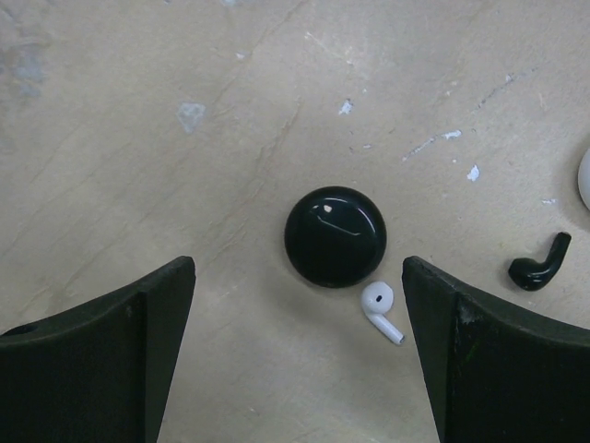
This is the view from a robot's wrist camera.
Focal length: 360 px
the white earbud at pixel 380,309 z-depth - 0.173 metres
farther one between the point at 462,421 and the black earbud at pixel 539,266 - The black earbud at pixel 539,266
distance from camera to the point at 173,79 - 0.200 metres
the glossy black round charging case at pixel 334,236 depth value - 0.167 metres
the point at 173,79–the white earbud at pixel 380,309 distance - 0.165 metres
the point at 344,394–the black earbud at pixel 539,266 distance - 0.113 metres
